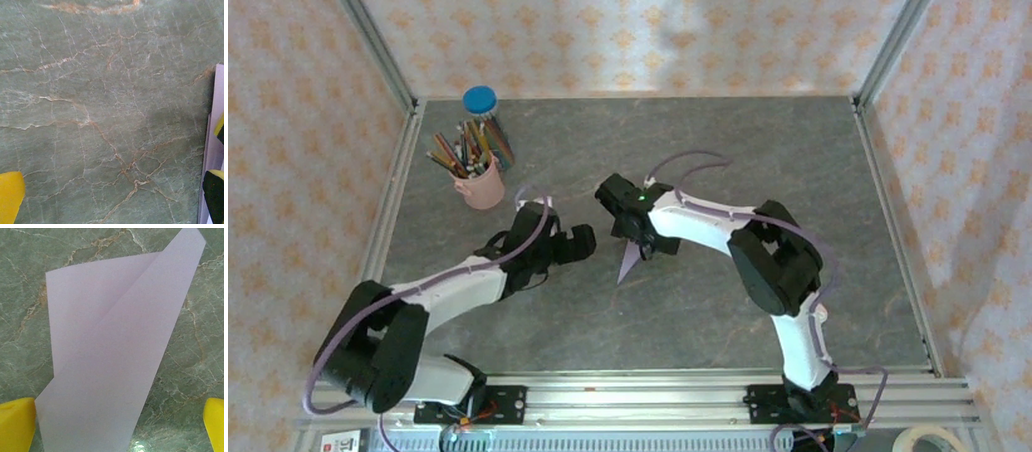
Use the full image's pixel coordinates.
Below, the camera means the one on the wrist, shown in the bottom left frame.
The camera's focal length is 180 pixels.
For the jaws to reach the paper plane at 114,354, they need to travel 0.4 cm to the left, 1.6 cm up and 2.6 cm forward.
